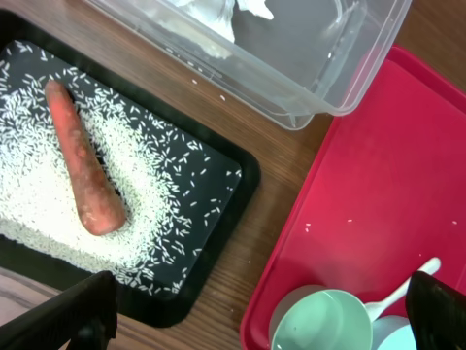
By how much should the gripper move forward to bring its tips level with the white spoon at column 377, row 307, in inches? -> 8.4
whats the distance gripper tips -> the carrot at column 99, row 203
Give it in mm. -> 230
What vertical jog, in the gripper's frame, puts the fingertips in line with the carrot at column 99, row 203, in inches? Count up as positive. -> -2.8
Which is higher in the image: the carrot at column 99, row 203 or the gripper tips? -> The carrot at column 99, row 203
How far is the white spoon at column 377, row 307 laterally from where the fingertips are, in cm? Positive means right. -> 14.2
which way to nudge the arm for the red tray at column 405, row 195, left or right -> right
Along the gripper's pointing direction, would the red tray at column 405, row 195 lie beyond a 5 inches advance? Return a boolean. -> True
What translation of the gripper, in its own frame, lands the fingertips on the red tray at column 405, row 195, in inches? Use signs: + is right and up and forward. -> 7.2, -5.2, 11.3
